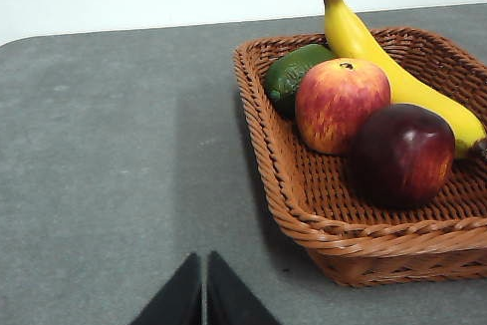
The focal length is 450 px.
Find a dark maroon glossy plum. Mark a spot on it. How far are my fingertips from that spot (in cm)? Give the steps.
Where the fingertips would meet: pixel (208, 265), depth ≈ 12.3 cm
Dark maroon glossy plum: pixel (401, 151), depth ≈ 26.7 cm
Forward = object depth - fingertip depth = 26.7 - 12.3 = 14.4 cm
Right of the fingertips ≈ 11.5 cm
Down from the fingertips ≈ -3.3 cm
Distance = √(forward² + right² + down²) = √(14.4² + 11.5² + (-3.3)²) = 18.7 cm
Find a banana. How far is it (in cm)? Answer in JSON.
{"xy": [349, 37], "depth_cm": 39.6}
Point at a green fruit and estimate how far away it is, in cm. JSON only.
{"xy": [284, 76], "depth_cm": 38.5}
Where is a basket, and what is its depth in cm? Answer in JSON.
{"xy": [459, 236], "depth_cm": 20.8}
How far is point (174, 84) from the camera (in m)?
0.518
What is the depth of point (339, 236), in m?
0.213
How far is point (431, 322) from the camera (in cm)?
23.8
